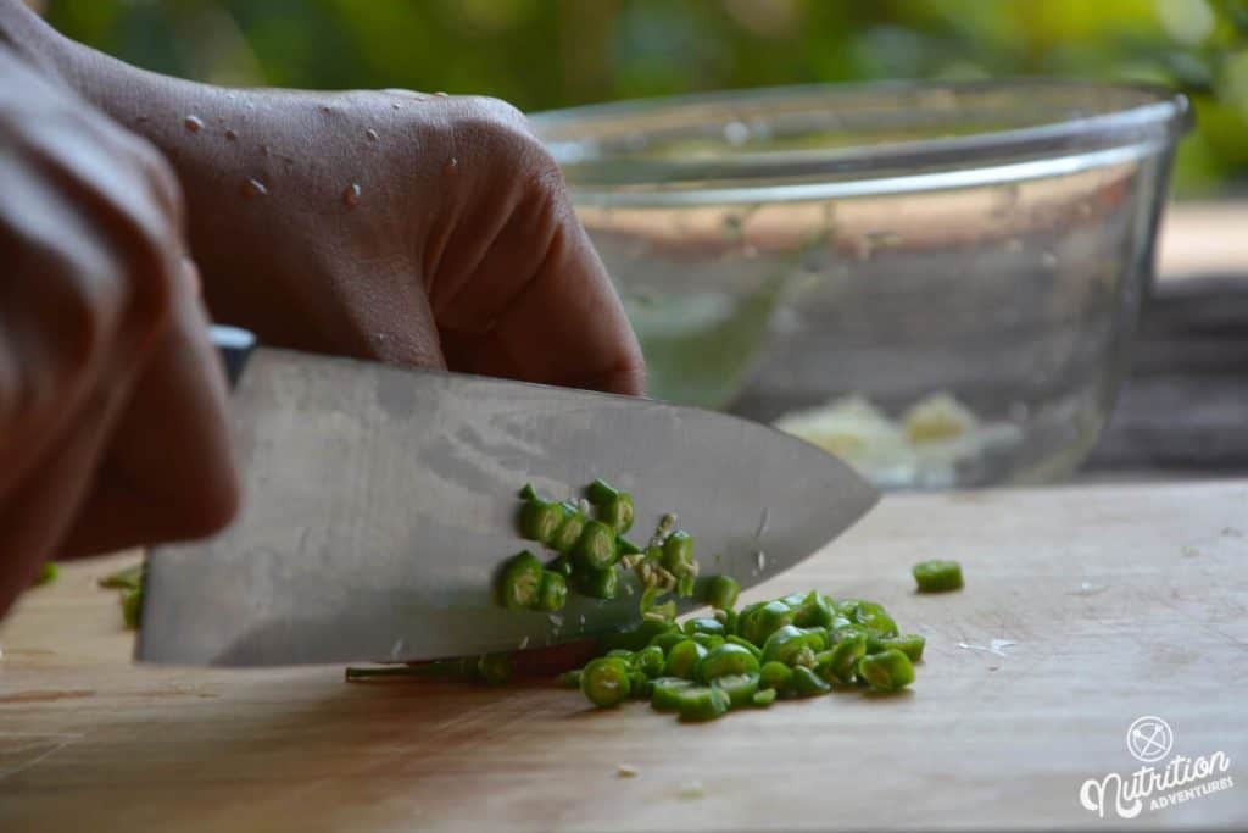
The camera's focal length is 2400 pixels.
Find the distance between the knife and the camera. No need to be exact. About 585mm.
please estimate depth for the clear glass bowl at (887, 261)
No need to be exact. Close to 807mm.
